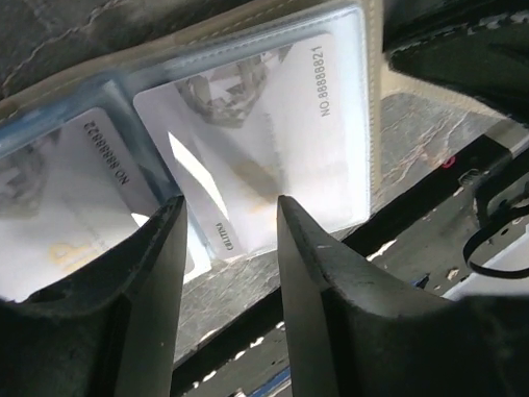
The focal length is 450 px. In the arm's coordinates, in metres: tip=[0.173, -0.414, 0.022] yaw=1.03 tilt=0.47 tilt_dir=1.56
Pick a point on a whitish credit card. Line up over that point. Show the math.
Whitish credit card: at (244, 121)
Where the gripper would land: (229, 201)
Offset right in the image ~ 0.004 m
Offset up in the image ~ 0.032 m
Image right, in the arm's axes = (cos(yaw), sin(yaw)) = (cos(1.03), sin(1.03)) = (0.515, 0.857)
Image up, in the arm's axes = (-sin(yaw), cos(yaw)) = (-0.857, 0.515)
Move = offset right * image right + offset up * image up = 0.004 * (0.515, 0.857) + 0.032 * (-0.857, 0.515) = (-0.025, 0.020) m
Target = tip + move = (0.173, -0.414) + (-0.025, 0.020) = (0.148, -0.394) m
Distance to move = sqrt((-0.025)**2 + 0.020**2) = 0.032 m
Lined up already (within 0.02 m)? 0.032 >= 0.02, so no
